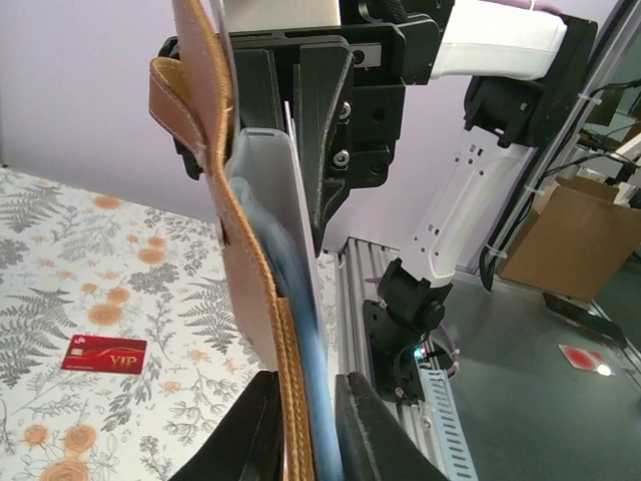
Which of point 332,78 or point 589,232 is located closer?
point 332,78

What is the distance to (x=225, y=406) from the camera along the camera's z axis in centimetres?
49.0

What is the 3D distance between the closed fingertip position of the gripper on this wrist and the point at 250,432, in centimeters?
3.3

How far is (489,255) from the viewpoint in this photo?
2.996 feet

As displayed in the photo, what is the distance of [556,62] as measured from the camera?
407 millimetres

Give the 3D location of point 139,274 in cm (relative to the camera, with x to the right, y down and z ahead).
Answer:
(-26.9, 5.0, 63.1)

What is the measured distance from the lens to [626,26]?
0.70 metres

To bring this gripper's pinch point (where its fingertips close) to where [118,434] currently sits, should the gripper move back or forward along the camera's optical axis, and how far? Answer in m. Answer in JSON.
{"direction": "forward", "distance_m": 0.328}

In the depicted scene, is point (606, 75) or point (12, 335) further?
point (606, 75)

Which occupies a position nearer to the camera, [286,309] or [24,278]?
[286,309]

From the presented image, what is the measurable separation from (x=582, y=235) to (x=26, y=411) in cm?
97.8

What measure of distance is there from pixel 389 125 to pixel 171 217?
662mm

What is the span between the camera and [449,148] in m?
0.83

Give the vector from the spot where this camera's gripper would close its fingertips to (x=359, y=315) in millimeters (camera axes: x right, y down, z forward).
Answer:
(64, 87, 613)

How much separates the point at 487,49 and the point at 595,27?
118 mm

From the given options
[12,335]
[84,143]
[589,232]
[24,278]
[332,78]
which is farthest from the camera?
[589,232]

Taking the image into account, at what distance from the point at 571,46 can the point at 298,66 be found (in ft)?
1.17

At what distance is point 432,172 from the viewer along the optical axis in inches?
33.68

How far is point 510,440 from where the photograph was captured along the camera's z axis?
0.58 m

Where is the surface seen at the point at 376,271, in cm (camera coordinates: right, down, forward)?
(10.6, 5.9, 84.2)

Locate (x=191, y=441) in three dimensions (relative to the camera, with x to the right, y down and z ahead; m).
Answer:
(-0.134, 0.208, 0.441)

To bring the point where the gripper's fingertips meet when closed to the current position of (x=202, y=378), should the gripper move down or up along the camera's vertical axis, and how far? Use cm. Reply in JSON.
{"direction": "down", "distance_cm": 13.0}

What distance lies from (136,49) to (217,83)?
764 millimetres

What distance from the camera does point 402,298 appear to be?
577 mm

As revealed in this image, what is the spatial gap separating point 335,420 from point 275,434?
0.033 feet

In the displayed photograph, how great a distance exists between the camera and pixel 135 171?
2.751 feet

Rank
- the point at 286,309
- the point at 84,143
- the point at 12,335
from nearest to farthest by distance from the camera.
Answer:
the point at 286,309 < the point at 12,335 < the point at 84,143
